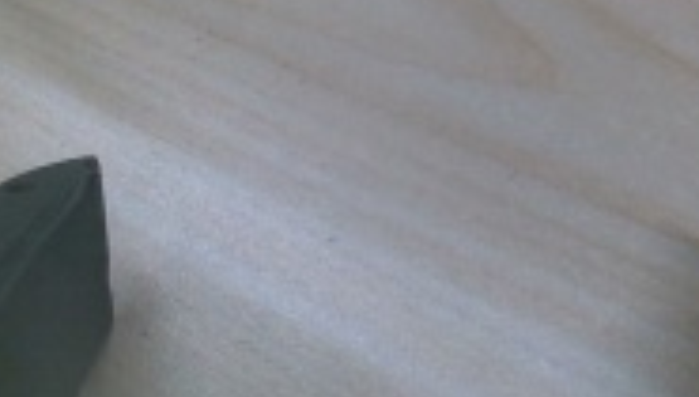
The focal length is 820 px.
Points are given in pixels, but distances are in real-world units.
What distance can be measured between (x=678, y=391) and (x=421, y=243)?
0.117 ft

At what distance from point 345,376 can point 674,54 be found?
6.8cm

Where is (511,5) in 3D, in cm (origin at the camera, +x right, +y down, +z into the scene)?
(2.5, -3.0, 12.5)

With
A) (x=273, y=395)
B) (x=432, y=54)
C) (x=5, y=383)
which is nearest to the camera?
(x=5, y=383)

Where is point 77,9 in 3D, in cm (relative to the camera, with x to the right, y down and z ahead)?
(-4.2, -2.9, 12.6)

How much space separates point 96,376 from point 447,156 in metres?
0.054

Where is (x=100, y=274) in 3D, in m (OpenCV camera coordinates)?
(-0.028, 0.008, 0.093)

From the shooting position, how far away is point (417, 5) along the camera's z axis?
125 mm

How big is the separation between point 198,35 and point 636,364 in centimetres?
7.6

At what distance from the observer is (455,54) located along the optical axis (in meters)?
0.121

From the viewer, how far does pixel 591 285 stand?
10.5 cm

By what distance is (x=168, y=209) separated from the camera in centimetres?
11.1

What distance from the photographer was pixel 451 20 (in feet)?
0.407

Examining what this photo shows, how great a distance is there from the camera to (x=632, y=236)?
0.355ft

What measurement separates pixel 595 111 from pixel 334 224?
0.134ft

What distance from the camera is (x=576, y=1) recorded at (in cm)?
12.5

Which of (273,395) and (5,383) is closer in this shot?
(5,383)

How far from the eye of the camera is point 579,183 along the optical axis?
0.366 feet

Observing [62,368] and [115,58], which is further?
[115,58]

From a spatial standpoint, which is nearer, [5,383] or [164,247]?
[5,383]

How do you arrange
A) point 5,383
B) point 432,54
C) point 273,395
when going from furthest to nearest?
point 432,54 → point 273,395 → point 5,383

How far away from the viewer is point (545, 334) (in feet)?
0.337

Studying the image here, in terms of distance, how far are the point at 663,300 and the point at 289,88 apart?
5.8 cm
